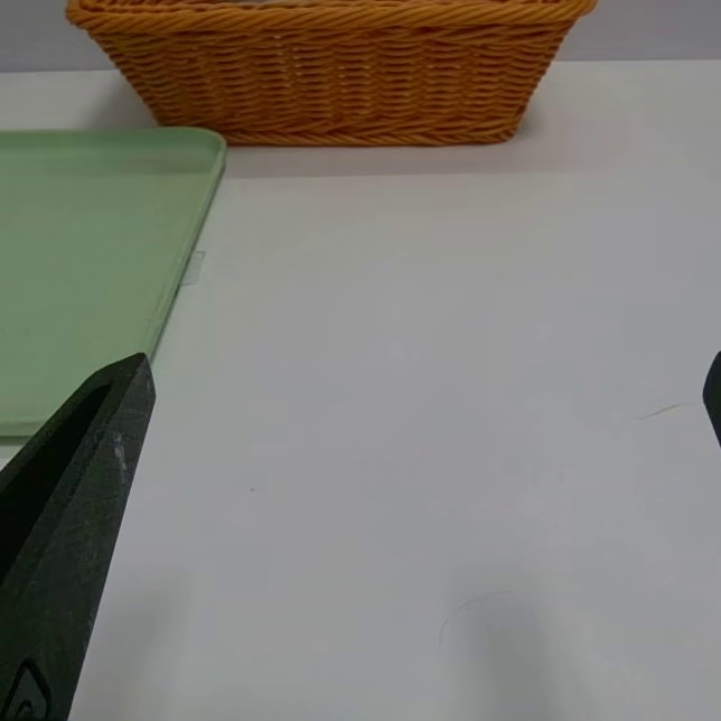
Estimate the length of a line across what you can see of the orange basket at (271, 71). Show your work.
Physical span ~ 24.4 cm
Edges: (122, 72), (544, 72)
Span in the image = 544 - 122 = 422 px
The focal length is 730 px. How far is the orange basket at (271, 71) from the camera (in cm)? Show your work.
Depth = focal length * physical span / span in the image = 730 * 24.4 / 422 = 42.2 cm
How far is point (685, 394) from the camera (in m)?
0.28
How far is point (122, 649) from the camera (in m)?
0.20
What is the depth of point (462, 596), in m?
0.21
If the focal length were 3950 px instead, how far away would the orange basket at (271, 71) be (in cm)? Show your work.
Depth = focal length * physical span / span in the image = 3950 * 24.4 / 422 = 228.4 cm
